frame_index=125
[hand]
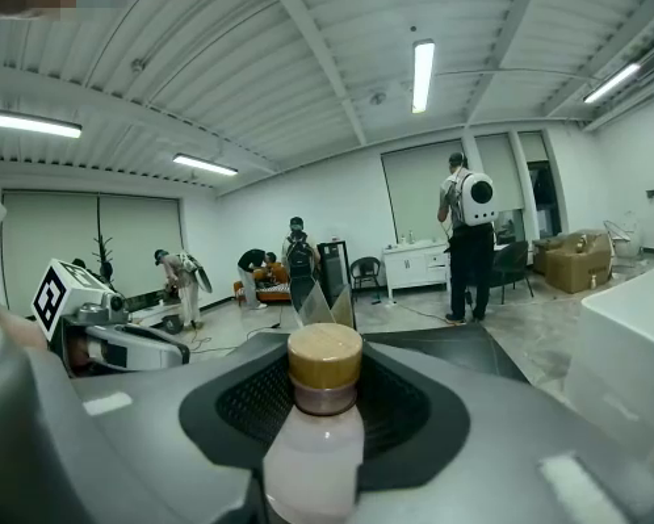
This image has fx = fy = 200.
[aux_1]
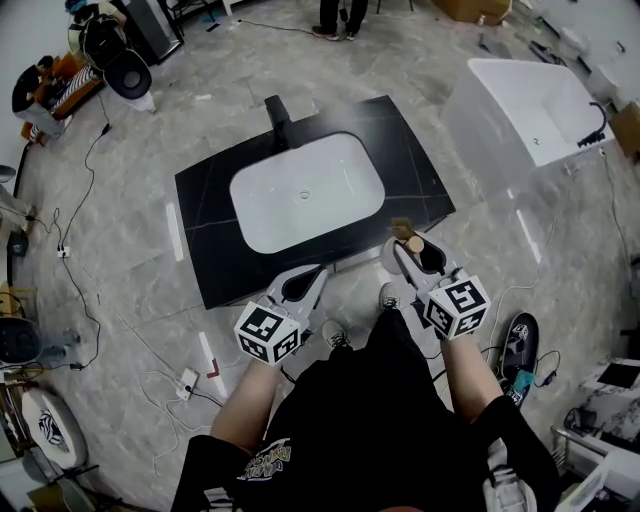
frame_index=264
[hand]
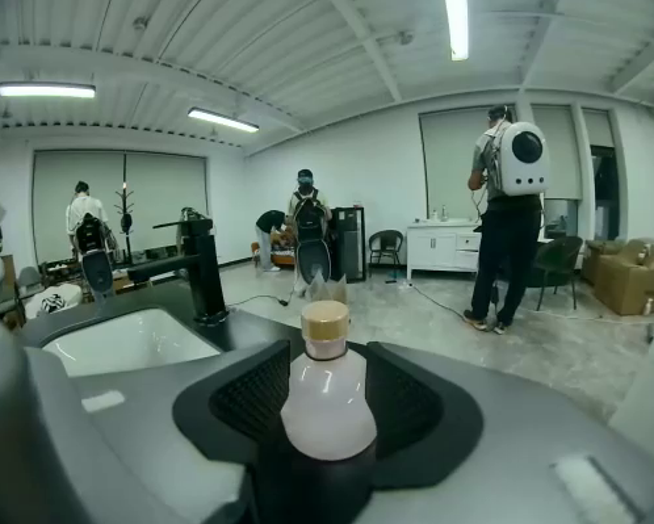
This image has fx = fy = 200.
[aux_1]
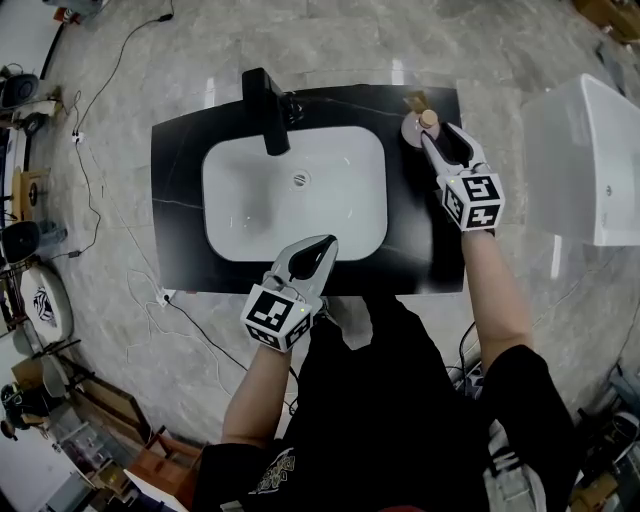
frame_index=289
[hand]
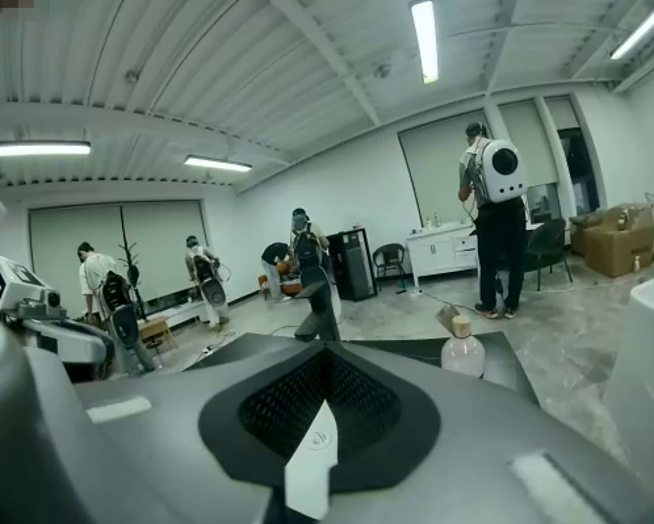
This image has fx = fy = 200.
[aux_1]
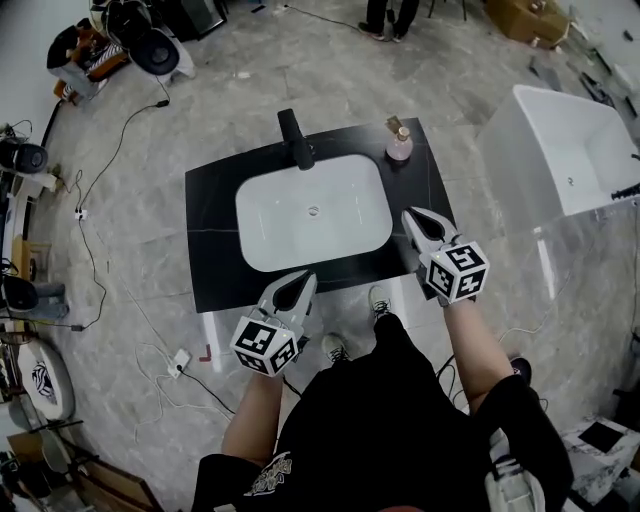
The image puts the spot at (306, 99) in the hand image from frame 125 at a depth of 1.99 m.
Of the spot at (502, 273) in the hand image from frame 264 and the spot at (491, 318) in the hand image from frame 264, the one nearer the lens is the spot at (491, 318) in the hand image from frame 264.
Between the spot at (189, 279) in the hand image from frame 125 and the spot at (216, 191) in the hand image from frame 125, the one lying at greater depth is the spot at (216, 191) in the hand image from frame 125.
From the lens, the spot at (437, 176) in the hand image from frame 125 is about 3.05 m away.
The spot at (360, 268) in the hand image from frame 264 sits 2.68 m from the camera.
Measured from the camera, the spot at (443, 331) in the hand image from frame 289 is 1.53 m away.
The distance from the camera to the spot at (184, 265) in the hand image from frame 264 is 0.29 m.
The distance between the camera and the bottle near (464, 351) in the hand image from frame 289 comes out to 0.27 m.
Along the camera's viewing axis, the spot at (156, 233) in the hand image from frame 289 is 3.16 m out.
